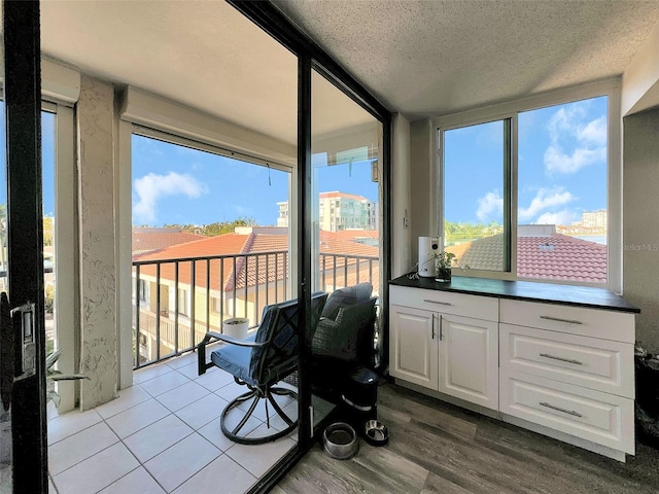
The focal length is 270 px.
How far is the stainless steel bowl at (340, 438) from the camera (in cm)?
163.4
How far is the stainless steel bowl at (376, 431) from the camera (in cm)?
169.6
